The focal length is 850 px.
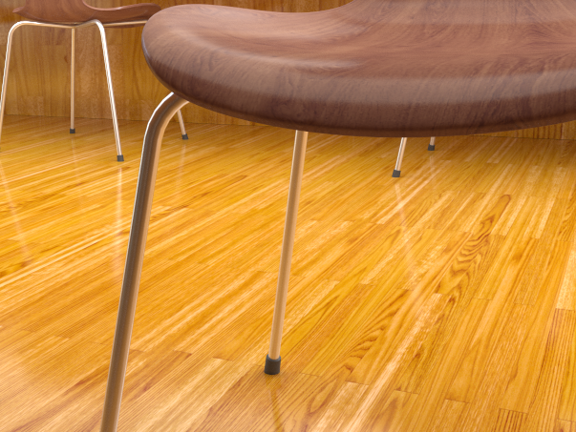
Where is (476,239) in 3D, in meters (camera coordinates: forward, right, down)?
(1.45, 0.31, 0.04)

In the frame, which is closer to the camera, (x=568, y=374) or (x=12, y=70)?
(x=568, y=374)

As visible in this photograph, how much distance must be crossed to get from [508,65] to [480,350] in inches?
23.2

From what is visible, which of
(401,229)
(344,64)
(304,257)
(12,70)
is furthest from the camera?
(12,70)

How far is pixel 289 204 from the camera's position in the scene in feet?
2.82

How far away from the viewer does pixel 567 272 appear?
4.21 feet

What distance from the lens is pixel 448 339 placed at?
3.40 ft

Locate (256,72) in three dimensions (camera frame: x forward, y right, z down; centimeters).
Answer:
(51, -2, -9)

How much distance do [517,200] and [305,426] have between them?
1018mm

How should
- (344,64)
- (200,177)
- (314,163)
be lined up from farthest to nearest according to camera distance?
(314,163) > (200,177) > (344,64)

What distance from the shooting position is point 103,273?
1278 mm

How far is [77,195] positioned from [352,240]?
657mm

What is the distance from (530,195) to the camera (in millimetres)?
1755

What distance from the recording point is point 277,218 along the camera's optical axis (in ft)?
5.21

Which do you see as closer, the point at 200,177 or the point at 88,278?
the point at 88,278

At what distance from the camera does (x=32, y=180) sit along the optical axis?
1936 millimetres

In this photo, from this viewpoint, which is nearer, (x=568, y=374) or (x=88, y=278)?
(x=568, y=374)

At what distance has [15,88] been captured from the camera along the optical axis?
304 centimetres

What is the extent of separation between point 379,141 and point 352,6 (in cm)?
166

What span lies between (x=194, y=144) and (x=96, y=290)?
1237mm

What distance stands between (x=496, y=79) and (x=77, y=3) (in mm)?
1860

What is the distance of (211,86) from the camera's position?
511 millimetres

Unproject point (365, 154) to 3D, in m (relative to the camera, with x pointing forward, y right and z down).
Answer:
(2.23, 0.20, -0.16)
